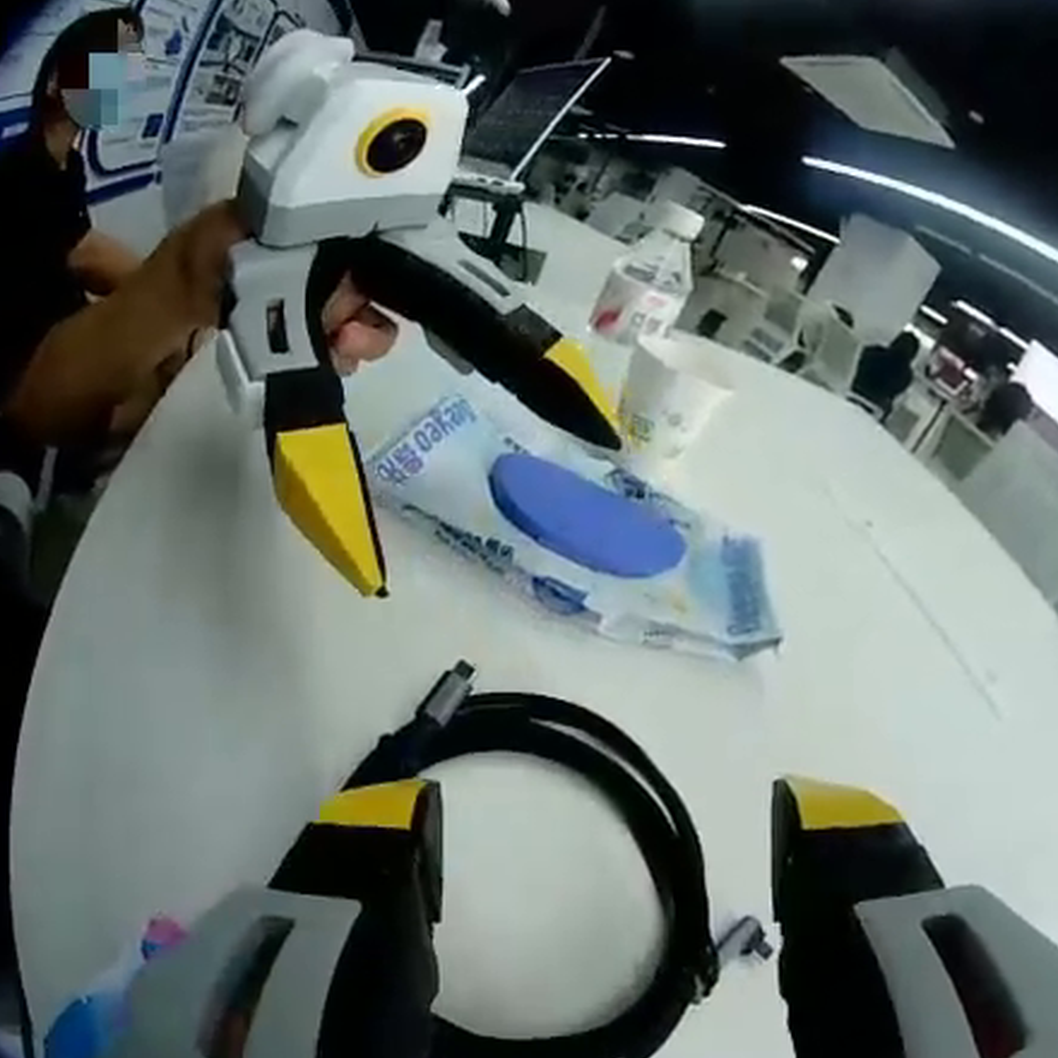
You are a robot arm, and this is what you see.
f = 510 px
To tow the laptop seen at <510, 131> over to the white cup, which way should the robot drag it, right or left?
Right.

Which way, right or left in the camera's view, would the white cup move if kicked on the side turned toward the laptop?
Right.

If a sonar at the camera pinged, whose echo would come back first, the laptop or the bottle seen at <650, 284>?
The bottle.

Suppose a person claims the laptop is closer to the lens than the bottle seen at <650, 284>. Is that person right or wrong?
Wrong.

